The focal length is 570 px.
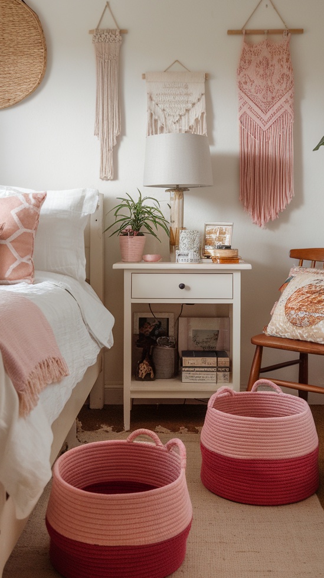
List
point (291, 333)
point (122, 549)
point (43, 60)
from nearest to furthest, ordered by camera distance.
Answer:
1. point (122, 549)
2. point (291, 333)
3. point (43, 60)

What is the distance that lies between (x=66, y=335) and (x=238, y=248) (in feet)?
4.21

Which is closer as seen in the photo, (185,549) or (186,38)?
(185,549)

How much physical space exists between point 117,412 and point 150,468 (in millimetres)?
1130

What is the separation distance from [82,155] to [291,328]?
134cm

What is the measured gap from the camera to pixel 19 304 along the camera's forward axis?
150 cm

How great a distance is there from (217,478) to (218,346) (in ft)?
3.48

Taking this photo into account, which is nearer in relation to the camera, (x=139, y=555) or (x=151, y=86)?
(x=139, y=555)

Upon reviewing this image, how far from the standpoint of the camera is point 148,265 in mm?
2459

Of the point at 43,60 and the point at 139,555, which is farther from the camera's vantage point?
the point at 43,60

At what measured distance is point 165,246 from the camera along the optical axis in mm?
2881

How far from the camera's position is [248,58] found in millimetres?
2766

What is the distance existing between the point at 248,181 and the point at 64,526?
1930mm

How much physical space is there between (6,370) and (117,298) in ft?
5.40

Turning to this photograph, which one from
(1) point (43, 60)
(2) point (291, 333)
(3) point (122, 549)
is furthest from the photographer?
(1) point (43, 60)

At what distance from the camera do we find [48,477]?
115 centimetres

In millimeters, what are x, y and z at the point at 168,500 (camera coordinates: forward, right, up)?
(1359, 16, -502)

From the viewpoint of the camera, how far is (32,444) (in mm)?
1169

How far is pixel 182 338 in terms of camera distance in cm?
278

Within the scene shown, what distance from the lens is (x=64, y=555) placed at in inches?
53.5

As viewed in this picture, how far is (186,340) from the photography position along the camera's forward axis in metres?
2.79

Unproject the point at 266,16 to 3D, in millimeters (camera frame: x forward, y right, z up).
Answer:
(2770, 512, 1334)

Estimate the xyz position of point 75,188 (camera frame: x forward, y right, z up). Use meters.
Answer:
(2.88, -0.43, 0.51)
